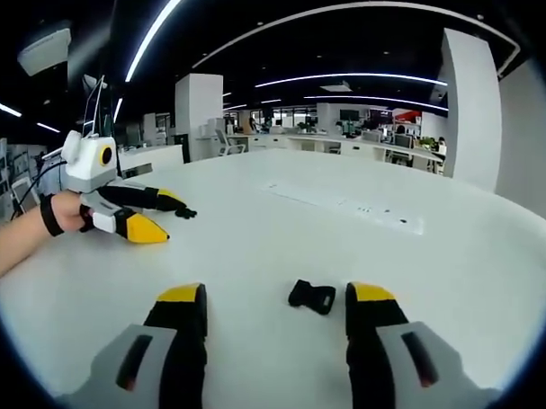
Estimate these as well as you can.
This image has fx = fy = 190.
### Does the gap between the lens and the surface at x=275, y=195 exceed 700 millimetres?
no

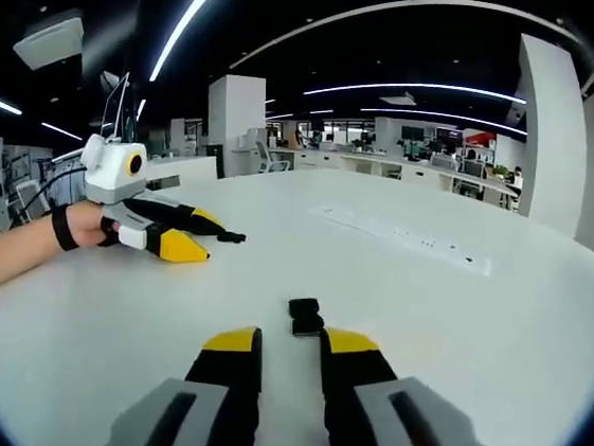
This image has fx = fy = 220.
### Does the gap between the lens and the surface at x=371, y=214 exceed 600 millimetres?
no

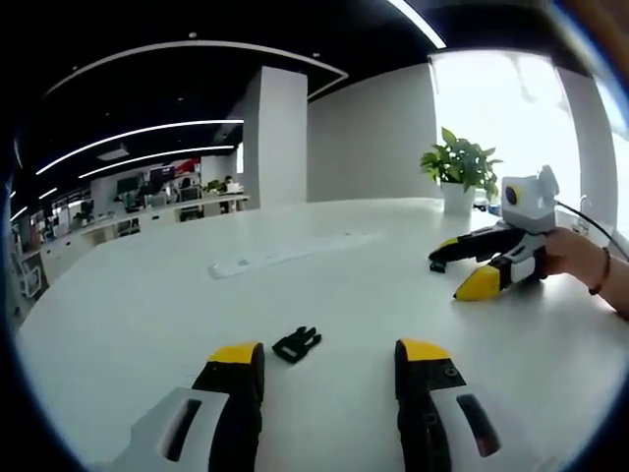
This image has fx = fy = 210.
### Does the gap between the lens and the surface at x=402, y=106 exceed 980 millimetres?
yes

